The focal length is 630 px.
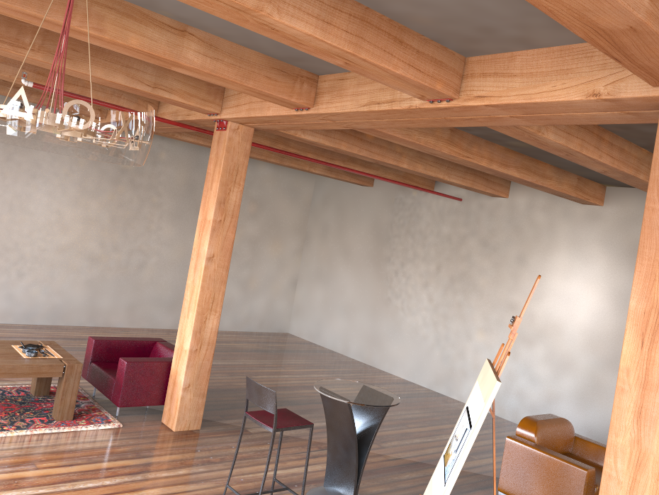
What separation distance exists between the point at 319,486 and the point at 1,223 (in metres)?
6.55

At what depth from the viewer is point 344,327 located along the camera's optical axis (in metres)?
11.7

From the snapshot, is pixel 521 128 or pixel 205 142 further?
pixel 205 142

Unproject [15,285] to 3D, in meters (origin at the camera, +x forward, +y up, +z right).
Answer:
(9.52, -0.56, -4.69)

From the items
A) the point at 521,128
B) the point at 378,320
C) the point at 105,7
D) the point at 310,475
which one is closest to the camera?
the point at 105,7

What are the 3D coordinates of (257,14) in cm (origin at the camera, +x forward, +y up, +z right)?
(291, 109, -34)

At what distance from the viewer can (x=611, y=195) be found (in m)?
8.10

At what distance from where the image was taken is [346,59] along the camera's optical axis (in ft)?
11.1

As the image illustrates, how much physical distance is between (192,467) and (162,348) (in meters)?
1.96

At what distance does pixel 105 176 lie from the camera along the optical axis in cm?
1013

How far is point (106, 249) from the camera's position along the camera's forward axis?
1031 centimetres

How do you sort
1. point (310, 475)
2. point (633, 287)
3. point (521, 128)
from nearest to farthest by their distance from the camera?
point (633, 287)
point (521, 128)
point (310, 475)

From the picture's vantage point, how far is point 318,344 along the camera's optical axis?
479 inches

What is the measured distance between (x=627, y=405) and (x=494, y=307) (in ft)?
20.8

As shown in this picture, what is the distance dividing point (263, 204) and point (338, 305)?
2.40 m

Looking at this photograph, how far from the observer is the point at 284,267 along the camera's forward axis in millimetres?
12642

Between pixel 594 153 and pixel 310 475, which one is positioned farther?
pixel 310 475

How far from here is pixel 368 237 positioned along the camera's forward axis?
11.5 meters

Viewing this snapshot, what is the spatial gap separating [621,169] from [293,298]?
332 inches

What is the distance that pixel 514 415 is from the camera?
348 inches

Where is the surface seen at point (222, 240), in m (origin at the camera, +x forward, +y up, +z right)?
(6.28, 0.08, -1.06)

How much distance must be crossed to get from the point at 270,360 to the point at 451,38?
7390 millimetres
